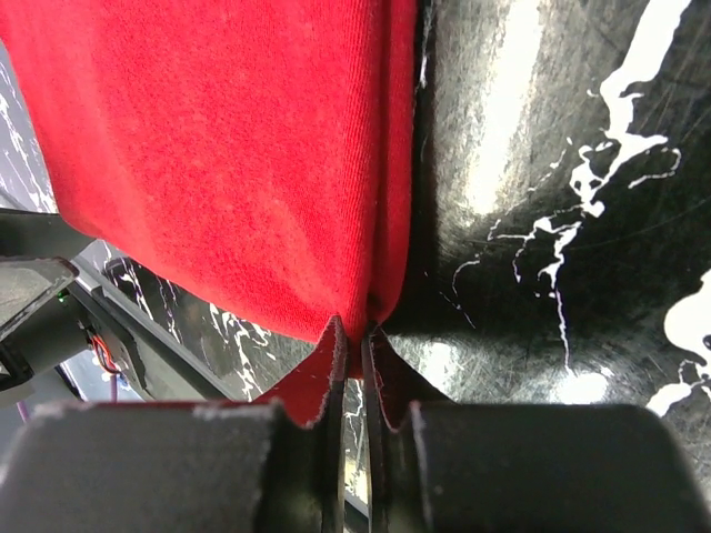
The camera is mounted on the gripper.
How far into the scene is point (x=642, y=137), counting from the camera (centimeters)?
7.7
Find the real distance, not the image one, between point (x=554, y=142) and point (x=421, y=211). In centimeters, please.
3.9
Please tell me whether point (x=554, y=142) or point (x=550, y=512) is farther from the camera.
point (x=554, y=142)
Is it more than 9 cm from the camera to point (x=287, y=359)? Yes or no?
Yes
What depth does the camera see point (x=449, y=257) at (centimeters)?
11.8
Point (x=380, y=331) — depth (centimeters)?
12.7
